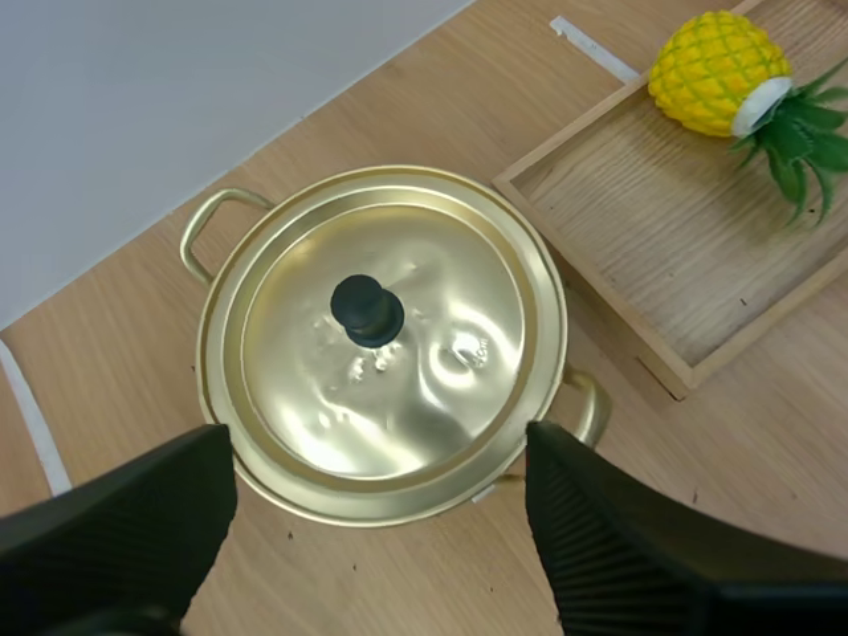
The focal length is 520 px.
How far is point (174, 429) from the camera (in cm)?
31.2
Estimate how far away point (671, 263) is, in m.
0.288
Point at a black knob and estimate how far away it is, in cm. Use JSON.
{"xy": [366, 308], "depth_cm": 20.7}
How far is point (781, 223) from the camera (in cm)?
28.6
